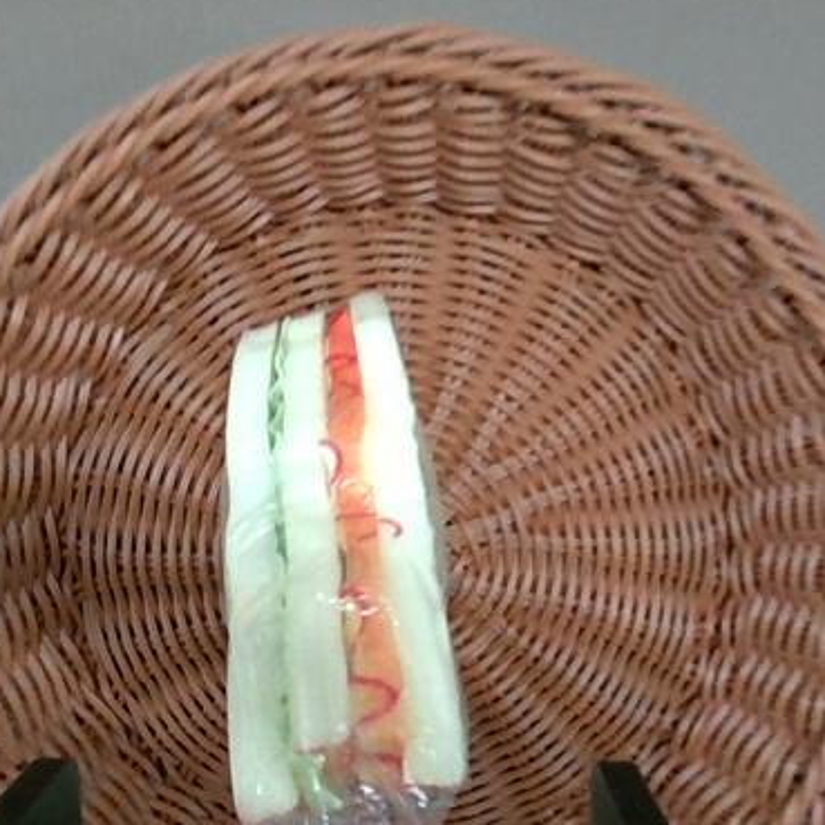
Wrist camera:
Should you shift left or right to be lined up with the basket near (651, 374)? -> Right
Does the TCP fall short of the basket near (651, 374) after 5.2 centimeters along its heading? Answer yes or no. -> Yes
